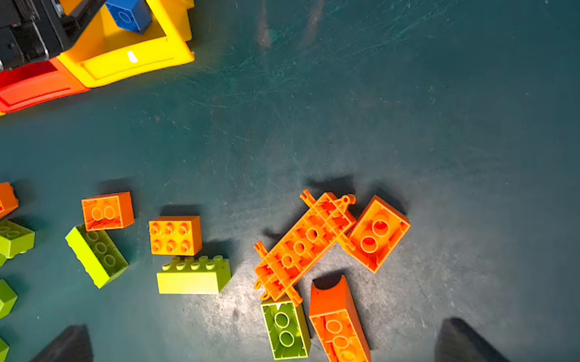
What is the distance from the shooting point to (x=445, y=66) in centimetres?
29.0

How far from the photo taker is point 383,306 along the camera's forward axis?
33.2 centimetres

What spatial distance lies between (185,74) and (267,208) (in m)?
0.147

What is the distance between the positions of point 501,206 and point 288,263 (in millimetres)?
173

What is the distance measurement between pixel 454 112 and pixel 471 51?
0.045 metres

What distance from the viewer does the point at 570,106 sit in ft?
0.914

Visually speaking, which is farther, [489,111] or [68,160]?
[68,160]

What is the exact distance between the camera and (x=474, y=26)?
0.281m

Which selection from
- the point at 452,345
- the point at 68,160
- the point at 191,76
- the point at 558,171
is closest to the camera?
the point at 452,345

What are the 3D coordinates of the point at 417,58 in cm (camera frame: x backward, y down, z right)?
(-29.3, -9.4, 10.2)

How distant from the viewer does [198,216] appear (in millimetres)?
357

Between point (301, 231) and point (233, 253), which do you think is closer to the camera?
point (301, 231)

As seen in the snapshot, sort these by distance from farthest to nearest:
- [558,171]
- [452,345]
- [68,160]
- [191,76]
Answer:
[68,160], [191,76], [558,171], [452,345]

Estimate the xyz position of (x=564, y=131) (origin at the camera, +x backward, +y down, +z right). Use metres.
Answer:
(-0.282, -0.036, 0.199)

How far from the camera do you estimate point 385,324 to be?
33.4 cm

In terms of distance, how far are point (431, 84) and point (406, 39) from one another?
40mm

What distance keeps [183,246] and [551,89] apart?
325 mm

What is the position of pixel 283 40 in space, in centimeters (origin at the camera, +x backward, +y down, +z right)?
(-31.2, -12.0, -0.7)

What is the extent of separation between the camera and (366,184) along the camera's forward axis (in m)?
0.318

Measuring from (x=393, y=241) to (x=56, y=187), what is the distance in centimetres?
37.0

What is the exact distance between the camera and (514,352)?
0.316m

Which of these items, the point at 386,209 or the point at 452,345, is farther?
the point at 386,209

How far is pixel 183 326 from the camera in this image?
38.1 centimetres
